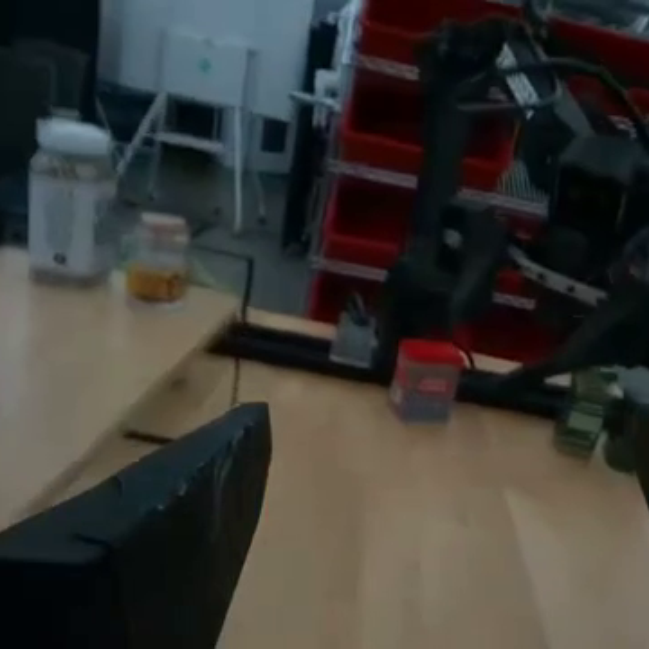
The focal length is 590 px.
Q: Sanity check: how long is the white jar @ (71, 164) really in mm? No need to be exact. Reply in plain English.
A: About 107mm, I think.
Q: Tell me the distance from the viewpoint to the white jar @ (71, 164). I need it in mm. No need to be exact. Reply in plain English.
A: I'd estimate 382mm.
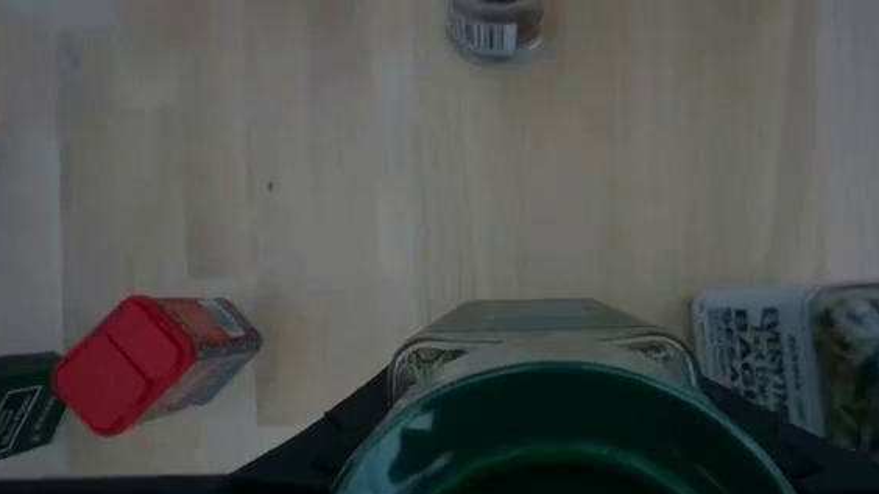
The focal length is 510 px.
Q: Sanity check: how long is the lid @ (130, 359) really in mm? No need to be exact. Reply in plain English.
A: About 66mm, I think.
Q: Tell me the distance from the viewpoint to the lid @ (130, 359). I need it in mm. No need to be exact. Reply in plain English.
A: I'd estimate 251mm.
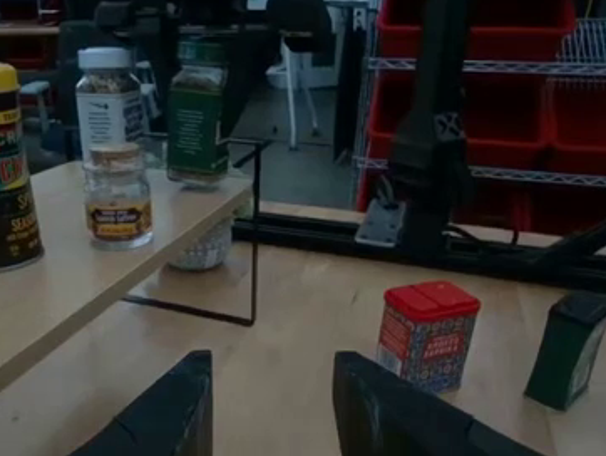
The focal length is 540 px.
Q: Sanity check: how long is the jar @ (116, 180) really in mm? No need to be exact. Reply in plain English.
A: About 62mm, I think.
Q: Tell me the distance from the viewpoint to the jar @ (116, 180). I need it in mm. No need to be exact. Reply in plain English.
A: I'd estimate 324mm.
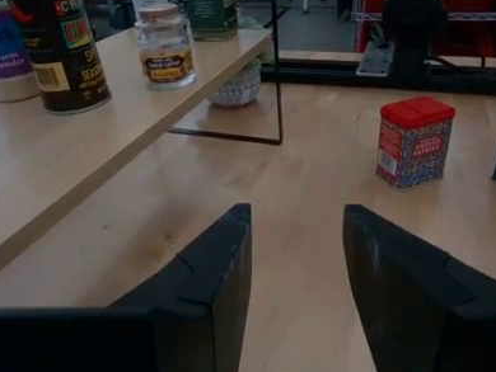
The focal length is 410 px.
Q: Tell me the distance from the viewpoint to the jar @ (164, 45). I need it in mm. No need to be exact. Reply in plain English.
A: I'd estimate 313mm.
